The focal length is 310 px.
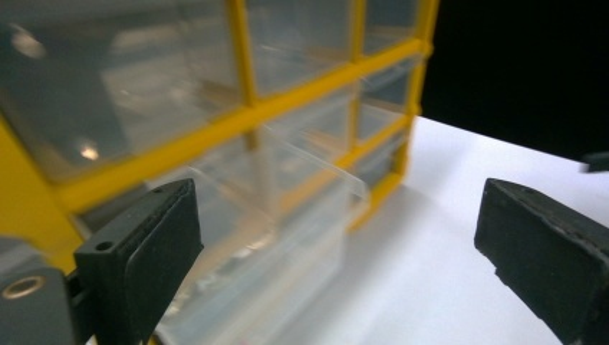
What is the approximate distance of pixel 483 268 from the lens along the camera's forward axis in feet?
1.16

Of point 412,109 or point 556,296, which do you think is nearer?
point 556,296

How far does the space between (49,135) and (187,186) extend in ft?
0.31

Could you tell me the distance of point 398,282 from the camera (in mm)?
340

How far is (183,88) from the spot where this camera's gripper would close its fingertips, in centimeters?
11.2

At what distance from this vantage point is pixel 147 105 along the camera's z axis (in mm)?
163

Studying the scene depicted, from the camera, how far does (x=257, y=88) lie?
211 mm

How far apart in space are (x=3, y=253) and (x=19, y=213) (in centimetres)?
1.9

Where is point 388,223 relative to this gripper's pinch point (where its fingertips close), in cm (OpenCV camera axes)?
(10.1, 6.0, 29.8)

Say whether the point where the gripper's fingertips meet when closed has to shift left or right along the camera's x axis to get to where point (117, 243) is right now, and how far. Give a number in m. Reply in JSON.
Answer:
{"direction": "left", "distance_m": 0.046}

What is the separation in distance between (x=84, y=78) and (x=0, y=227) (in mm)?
70

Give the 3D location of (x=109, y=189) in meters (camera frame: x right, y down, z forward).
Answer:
(-0.099, 0.008, 0.157)

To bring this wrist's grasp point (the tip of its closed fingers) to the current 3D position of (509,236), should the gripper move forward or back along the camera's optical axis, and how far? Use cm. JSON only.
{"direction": "back", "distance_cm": 3.3}

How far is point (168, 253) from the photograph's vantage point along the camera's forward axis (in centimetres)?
7.7

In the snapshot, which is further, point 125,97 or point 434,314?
point 434,314

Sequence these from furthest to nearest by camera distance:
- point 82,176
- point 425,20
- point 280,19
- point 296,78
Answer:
point 425,20 > point 296,78 > point 280,19 > point 82,176

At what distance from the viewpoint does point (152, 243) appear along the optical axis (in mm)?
69

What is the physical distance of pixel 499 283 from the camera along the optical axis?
33.7cm

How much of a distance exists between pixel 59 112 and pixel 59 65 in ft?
0.07

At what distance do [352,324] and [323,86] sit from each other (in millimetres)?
227

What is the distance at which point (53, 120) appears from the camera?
13.5cm

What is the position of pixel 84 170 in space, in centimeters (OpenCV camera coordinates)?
(-10.8, -0.1, 15.1)

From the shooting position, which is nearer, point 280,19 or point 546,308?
point 546,308

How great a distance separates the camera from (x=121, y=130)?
0.16 metres

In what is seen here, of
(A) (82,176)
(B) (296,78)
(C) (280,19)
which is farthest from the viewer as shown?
(B) (296,78)

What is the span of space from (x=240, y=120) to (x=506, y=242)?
0.538 ft

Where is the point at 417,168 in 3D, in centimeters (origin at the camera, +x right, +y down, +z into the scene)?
(18.3, -0.6, 50.5)
